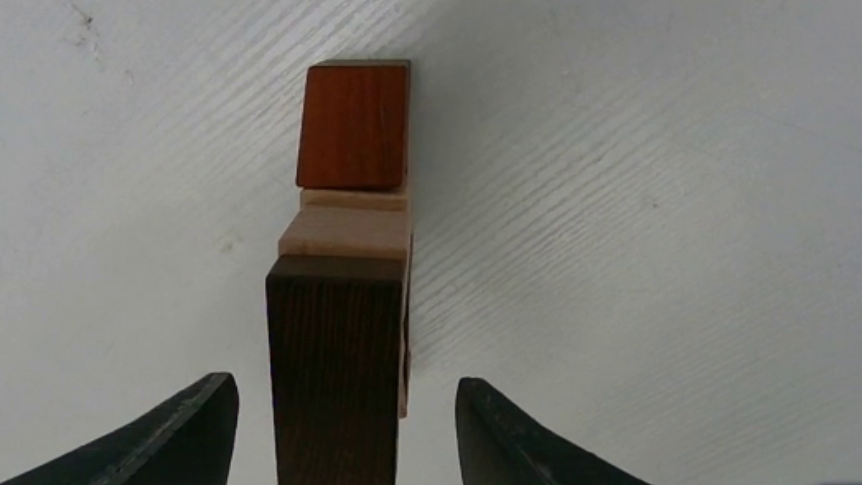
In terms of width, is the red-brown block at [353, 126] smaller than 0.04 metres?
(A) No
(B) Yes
B
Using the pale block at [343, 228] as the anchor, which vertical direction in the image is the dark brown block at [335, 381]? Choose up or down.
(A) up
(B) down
B
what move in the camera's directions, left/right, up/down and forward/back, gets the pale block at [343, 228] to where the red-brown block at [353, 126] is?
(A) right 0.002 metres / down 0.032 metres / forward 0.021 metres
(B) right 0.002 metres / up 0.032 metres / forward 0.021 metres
B
